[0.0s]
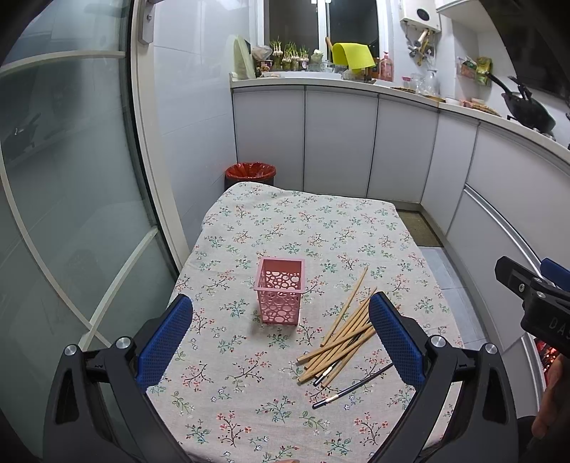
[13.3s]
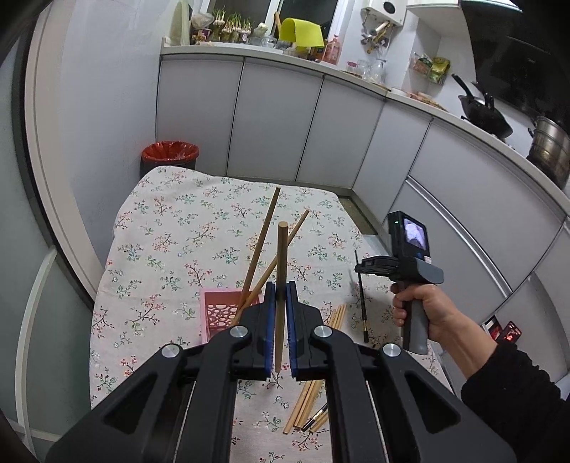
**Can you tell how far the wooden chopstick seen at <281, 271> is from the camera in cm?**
11.8 centimeters

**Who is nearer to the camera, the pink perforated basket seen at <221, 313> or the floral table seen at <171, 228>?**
the pink perforated basket

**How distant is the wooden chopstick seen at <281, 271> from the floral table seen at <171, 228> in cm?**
40.6 centimeters

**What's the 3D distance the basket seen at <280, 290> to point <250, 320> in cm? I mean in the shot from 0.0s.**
11.3 centimeters

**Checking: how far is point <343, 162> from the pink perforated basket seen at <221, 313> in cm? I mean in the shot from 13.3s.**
120.0 centimeters

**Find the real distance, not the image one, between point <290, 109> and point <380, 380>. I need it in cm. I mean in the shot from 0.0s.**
119.6 centimeters

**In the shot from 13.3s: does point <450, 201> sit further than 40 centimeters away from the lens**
yes

